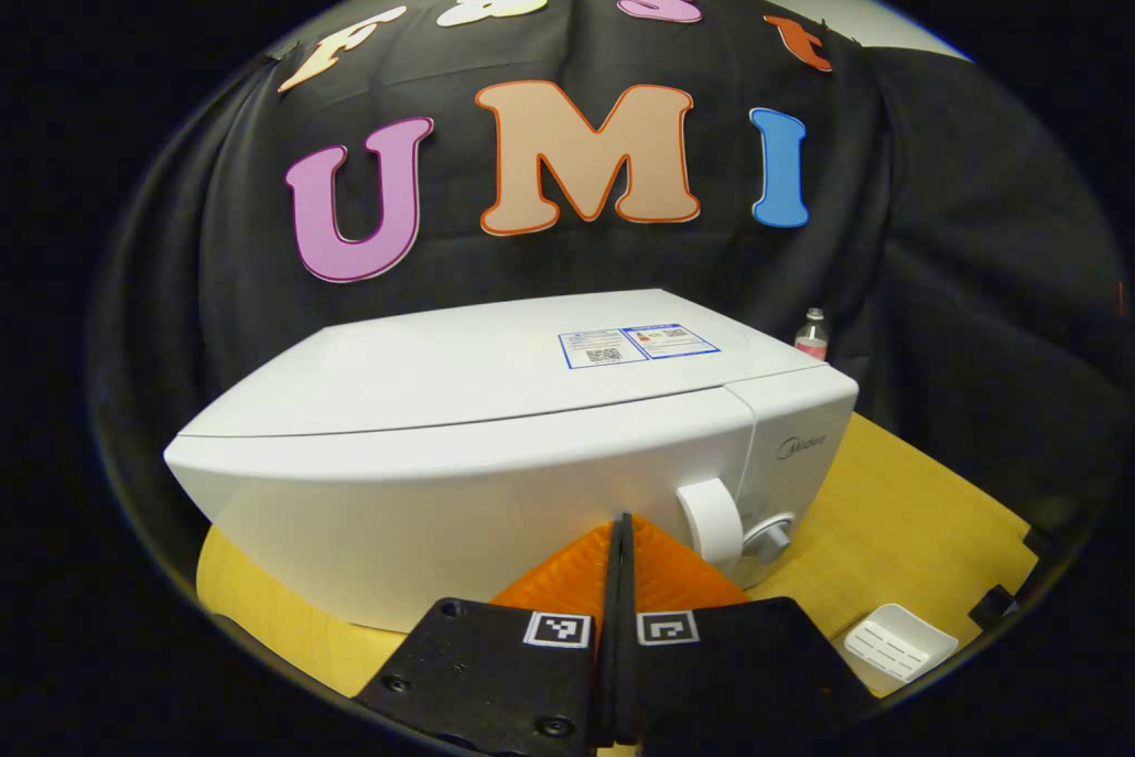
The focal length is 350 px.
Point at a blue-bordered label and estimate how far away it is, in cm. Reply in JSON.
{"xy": [644, 338], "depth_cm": 20.0}
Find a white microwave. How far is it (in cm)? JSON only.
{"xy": [479, 450], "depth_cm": 10.7}
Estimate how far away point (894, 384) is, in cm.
70.2
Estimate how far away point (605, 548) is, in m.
0.11
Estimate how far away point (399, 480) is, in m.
0.10
